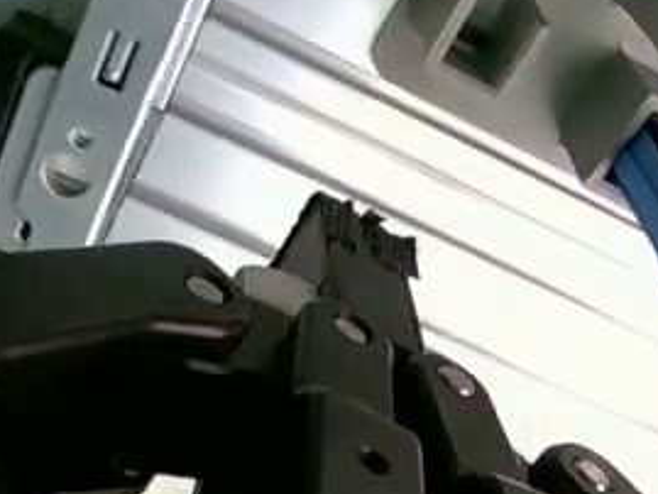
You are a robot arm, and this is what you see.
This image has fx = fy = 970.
**Question:** So is the spot at pixel column 419, row 382 further from the camera than 30 cm, would you say?
1: No 2: Yes
**Answer:** 1

**Question:** Could you check if the spot at pixel column 174, row 23 is closer to the camera than 10 cm?
1: Yes 2: No
**Answer:** 2

**Question:** Which has the lower depth value, the spot at pixel column 397, row 385 or the spot at pixel column 287, row 67?
1: the spot at pixel column 397, row 385 2: the spot at pixel column 287, row 67
**Answer:** 1

**Question:** How far from the camera would you say the spot at pixel column 331, row 443 is?
1: 9.0 cm 2: 4.8 cm
**Answer:** 1

**Question:** Guess how far the spot at pixel column 167, row 258 is from the lens.
1: 11.4 cm 2: 7.9 cm 3: 5.5 cm
**Answer:** 1

**Question:** distance camera the spot at pixel column 380, row 194
1: 38.6 cm 2: 20.3 cm 3: 10.7 cm 4: 73.3 cm
**Answer:** 1

**Question:** What is the Euclidean distance between the spot at pixel column 287, row 67 and the spot at pixel column 167, row 258?
1: 25.7 cm 2: 15.4 cm
**Answer:** 1

**Question:** Determine the distance from the spot at pixel column 419, row 382 to the spot at pixel column 380, row 194.
1: 26.5 cm 2: 50.6 cm
**Answer:** 1

